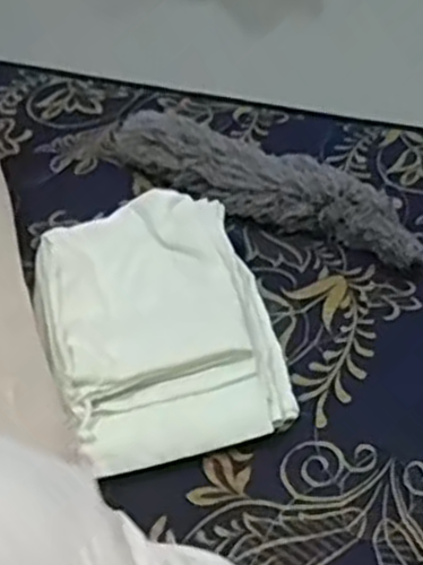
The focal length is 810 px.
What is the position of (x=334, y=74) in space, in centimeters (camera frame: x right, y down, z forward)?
(28.6, -47.5, 192.9)

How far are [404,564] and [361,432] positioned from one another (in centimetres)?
12.8

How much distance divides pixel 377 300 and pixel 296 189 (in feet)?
0.492

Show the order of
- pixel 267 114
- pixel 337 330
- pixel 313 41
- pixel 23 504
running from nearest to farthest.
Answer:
pixel 23 504, pixel 337 330, pixel 267 114, pixel 313 41

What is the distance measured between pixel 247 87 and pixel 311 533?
1494 mm

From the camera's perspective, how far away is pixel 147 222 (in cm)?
85.4

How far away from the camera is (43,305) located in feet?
2.667

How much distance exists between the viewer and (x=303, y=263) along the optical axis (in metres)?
0.863

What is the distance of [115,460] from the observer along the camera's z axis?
678 millimetres

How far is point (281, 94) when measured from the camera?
2.019m

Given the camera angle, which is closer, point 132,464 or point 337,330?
point 132,464

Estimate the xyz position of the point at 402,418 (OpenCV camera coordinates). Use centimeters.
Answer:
(16.7, 11.9, 69.4)

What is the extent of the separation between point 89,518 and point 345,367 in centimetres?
36.8

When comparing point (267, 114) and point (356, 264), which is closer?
point (356, 264)

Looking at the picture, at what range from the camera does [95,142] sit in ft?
3.554

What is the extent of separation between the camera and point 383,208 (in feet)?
2.797

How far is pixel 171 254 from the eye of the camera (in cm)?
81.8

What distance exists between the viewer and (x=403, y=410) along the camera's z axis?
2.304 ft

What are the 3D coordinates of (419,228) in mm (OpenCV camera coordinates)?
(229, -60, 893)

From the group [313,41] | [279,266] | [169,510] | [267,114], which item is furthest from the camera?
[313,41]

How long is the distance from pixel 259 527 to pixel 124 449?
134 mm

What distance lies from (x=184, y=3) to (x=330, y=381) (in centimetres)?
131.9
